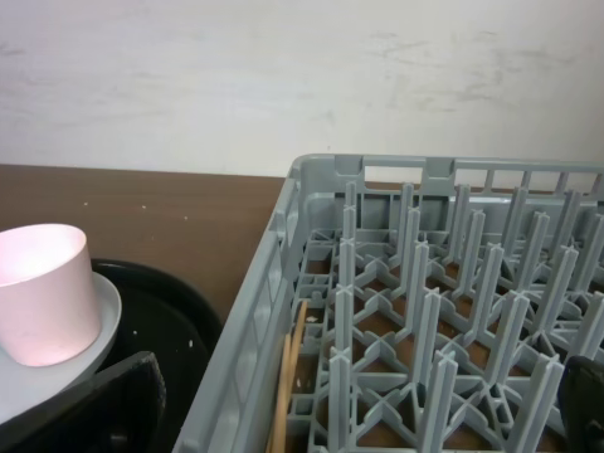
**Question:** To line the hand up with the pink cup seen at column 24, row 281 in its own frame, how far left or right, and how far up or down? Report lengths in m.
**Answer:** 0.206 m left; 0.065 m down

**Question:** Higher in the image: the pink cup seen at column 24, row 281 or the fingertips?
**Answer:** the pink cup seen at column 24, row 281

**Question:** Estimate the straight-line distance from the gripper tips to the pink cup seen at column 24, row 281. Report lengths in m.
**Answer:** 0.258 m

